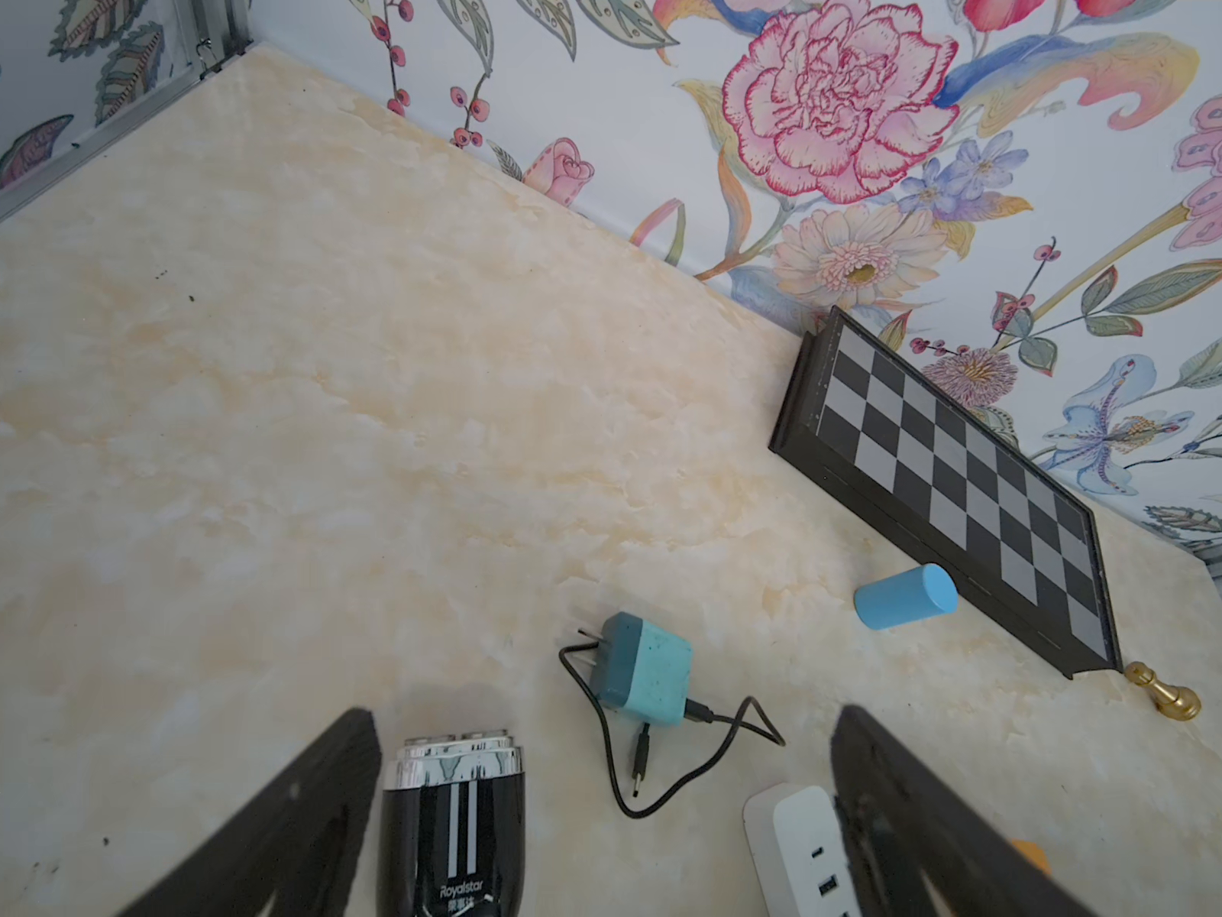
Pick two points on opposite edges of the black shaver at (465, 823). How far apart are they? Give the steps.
True size ≈ 5.3 cm
Endpoints: (385, 823), (525, 823)
Size in the image = 525 - 385 = 140 px
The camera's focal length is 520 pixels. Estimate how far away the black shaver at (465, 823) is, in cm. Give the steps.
Depth = focal length * true size / size in the image = 520 * 5.3 / 140 = 19.7 cm
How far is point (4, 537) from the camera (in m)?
0.206
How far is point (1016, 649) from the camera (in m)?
0.418
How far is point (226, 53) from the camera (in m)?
0.396
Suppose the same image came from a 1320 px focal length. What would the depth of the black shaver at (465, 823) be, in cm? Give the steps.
Depth = focal length * true size / size in the image = 1320 * 5.3 / 140 = 50.0 cm
